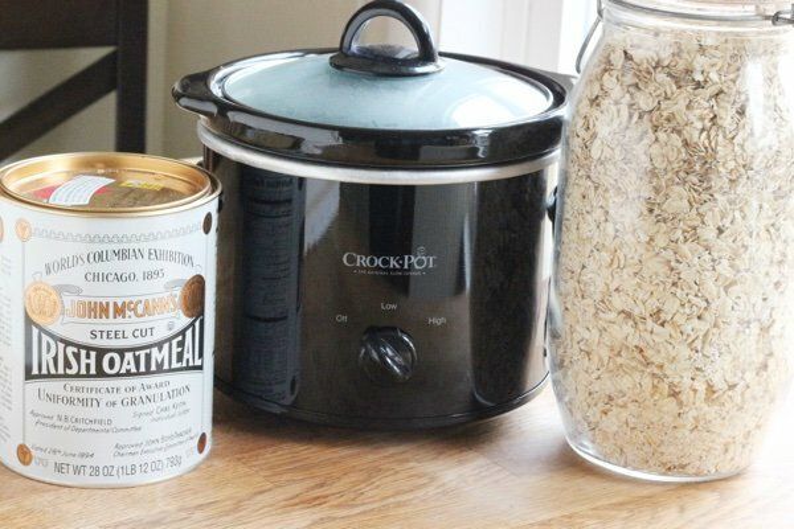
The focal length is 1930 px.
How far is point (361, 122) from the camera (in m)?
1.13
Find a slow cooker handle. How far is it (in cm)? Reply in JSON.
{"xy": [196, 94], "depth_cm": 116.4}
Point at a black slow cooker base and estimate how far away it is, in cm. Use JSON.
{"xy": [377, 422], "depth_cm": 117.1}
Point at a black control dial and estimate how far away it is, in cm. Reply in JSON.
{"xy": [387, 355], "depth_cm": 114.6}
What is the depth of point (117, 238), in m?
1.06
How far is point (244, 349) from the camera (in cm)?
118.7
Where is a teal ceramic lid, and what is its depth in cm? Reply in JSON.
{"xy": [385, 94], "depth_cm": 116.0}
